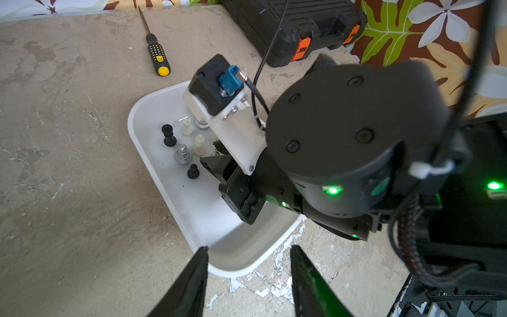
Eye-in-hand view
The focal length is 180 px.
Where is the yellow-tipped black screwdriver vertically relative to where my hand is pointing, in the wrist camera image? Roughly is fine.
Answer: 81 mm up
To get my fingers lined up with the yellow-tipped black screwdriver, which way and how far do I move sideways? Roughly is fine.
Answer: 158 mm left
If we only count the gripper's forward direction, how far is the yellow-tipped black screwdriver from the fingertips? Roughly is fine.
Answer: 283 mm
